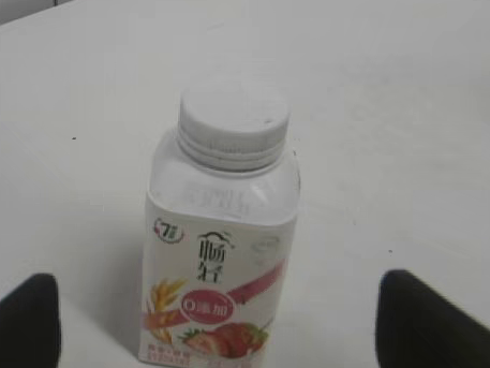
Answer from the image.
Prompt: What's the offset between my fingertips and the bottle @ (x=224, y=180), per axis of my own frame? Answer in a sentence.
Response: I'd say 0.3 cm to the right, 0.3 cm up and 6.5 cm forward.

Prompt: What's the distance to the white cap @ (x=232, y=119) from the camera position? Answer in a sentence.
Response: It's 17.6 cm away.

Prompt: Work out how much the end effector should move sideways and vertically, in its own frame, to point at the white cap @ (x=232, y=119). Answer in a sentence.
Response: Aligning the claw with the white cap @ (x=232, y=119) in the gripper's own frame takes 0.5 cm to the right and 2.4 cm up.

